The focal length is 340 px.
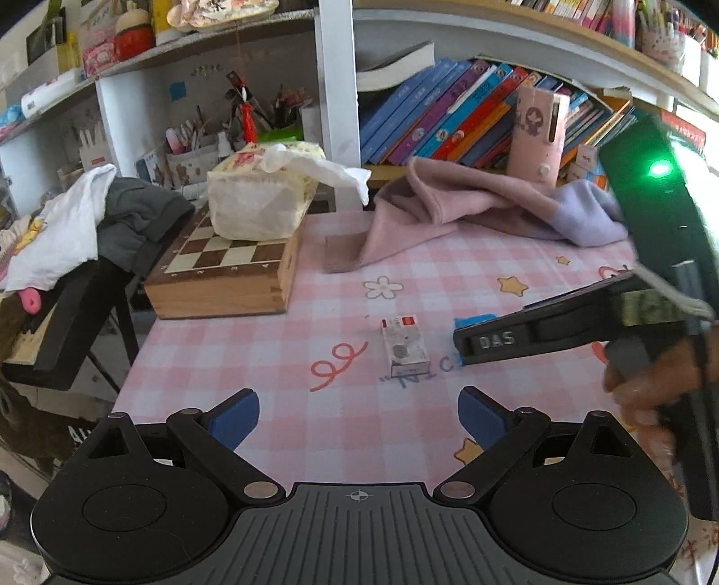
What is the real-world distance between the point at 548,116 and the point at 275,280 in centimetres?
43.2

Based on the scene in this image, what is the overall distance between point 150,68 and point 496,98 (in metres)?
0.68

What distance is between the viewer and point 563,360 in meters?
0.26

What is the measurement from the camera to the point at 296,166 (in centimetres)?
27.2

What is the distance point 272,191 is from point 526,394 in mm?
277

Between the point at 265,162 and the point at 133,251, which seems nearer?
the point at 265,162

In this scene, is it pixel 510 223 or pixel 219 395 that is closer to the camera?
pixel 219 395

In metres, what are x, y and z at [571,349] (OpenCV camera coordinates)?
(0.194, 0.036, 0.266)

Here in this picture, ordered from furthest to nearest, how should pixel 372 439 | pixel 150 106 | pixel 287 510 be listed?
pixel 150 106, pixel 372 439, pixel 287 510

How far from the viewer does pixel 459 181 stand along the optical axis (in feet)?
1.28

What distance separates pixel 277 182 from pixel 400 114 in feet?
0.97

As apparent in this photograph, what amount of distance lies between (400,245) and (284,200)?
14.6 centimetres

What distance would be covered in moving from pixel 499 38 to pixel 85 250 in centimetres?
79.6

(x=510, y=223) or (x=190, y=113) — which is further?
(x=190, y=113)

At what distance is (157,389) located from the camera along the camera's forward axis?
0.25m

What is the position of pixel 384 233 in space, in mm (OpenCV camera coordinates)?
(26, -84, 362)

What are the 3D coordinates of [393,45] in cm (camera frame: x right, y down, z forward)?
(6.3, -52.4, 51.1)

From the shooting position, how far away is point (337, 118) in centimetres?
38.5

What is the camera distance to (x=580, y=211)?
1.205 ft

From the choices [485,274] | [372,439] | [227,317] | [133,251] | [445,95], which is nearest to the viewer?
[372,439]

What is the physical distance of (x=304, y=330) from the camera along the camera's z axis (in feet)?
0.97

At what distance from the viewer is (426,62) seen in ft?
1.22

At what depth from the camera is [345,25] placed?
11.81 inches
